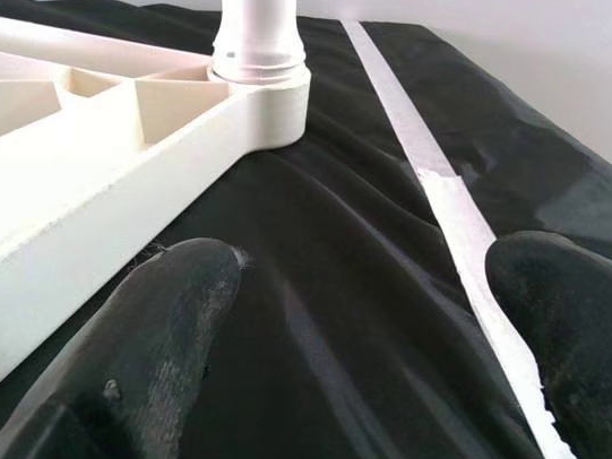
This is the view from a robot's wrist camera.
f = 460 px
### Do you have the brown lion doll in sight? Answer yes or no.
No

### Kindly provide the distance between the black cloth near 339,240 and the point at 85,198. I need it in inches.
About 3.9 in.

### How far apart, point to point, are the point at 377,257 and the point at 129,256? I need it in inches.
approx 3.8 in

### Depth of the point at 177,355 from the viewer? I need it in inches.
2.8 in.

